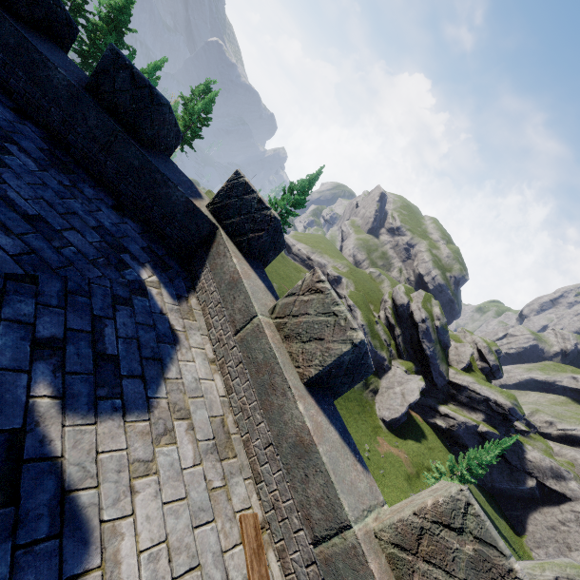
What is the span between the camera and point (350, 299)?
5478 centimetres

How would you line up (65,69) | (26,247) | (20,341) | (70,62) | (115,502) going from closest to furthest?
1. (115,502)
2. (20,341)
3. (26,247)
4. (65,69)
5. (70,62)

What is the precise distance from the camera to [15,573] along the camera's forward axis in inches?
75.6

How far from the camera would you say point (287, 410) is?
12.2 ft

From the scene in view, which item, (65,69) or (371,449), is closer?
(65,69)

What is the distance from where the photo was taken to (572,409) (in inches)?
2632

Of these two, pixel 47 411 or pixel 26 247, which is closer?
pixel 47 411

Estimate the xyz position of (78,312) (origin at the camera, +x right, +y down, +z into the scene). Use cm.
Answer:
(-247, 26, 353)

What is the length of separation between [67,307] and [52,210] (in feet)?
5.87

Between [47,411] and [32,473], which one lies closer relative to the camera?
[32,473]

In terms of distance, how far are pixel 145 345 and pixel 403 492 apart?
4252cm

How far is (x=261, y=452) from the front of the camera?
3782 mm

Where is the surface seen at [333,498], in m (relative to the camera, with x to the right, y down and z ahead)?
(0.44, 2.14, 3.10)

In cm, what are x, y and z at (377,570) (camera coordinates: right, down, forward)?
(79, 256, 277)

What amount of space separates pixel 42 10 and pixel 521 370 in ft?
322

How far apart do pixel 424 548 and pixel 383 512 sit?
27.2 inches

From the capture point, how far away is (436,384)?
5269cm

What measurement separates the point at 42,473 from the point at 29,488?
115 millimetres

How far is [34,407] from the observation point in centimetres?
259

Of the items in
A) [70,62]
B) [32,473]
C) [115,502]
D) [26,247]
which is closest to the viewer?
[32,473]

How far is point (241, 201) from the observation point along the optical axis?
5.62 metres

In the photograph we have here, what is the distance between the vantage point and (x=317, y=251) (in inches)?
2691

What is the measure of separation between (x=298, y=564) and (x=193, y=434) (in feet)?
5.68
